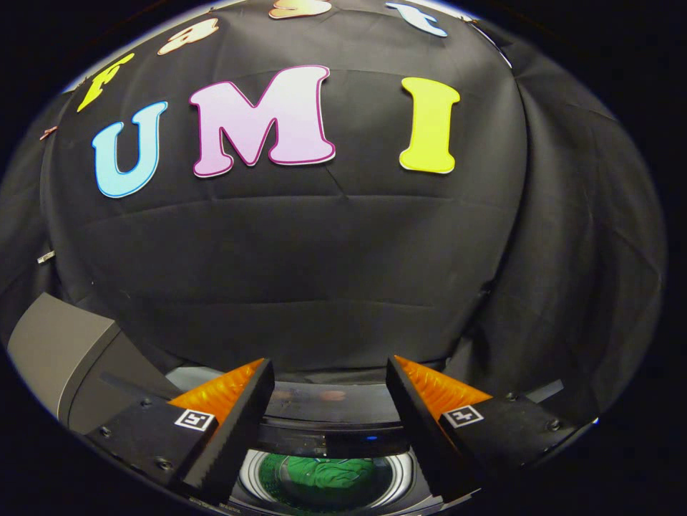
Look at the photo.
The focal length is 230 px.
depth to the surface at (245, 320): 65 centimeters.
depth to the surface at (332, 115): 42 centimeters.
depth to the surface at (480, 297): 64 centimeters.
depth to the surface at (406, 326): 67 centimeters.
